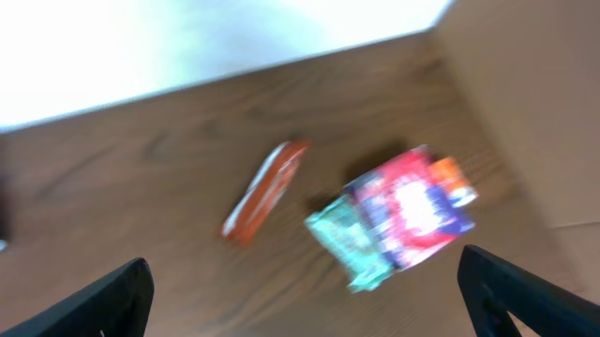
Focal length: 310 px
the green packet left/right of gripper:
right
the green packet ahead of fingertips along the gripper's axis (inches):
10
